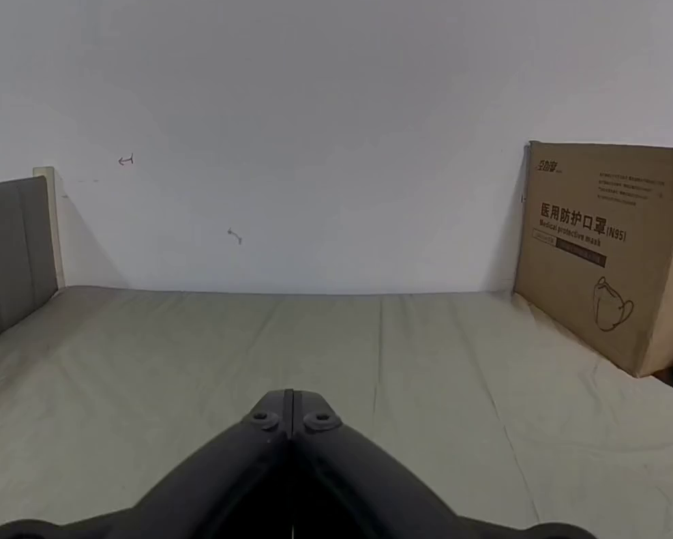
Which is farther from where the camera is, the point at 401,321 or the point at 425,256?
the point at 425,256

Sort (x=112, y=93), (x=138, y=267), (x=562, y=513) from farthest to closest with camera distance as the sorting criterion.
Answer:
(x=138, y=267)
(x=112, y=93)
(x=562, y=513)

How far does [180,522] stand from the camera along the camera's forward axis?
5.6 centimetres

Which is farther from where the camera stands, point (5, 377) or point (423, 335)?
point (423, 335)

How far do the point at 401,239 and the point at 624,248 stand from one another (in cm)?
63.9

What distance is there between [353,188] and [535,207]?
590 mm

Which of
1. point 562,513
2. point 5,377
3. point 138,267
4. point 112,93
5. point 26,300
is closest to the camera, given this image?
point 562,513

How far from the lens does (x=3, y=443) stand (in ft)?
1.304

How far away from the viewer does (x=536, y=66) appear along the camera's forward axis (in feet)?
3.474

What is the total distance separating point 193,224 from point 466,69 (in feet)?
3.137

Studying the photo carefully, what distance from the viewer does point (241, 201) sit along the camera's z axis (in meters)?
1.075

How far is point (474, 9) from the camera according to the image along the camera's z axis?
3.218 feet

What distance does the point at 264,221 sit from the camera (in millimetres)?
1101

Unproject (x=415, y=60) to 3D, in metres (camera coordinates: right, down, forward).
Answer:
(0.246, -0.605, 1.013)

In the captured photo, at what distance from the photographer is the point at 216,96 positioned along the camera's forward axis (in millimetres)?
974

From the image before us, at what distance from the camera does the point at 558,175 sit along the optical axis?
3.286ft

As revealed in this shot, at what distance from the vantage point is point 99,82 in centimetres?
90.4

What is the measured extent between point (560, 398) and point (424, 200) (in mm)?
694

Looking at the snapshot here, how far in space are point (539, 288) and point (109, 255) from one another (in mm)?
1341

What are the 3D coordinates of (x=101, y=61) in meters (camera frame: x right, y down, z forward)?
(-0.692, -0.609, 0.884)

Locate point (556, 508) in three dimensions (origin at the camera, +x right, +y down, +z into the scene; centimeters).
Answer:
(29.9, 32.4, 40.6)

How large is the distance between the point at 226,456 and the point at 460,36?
125.8cm

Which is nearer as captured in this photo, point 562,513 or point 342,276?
point 562,513
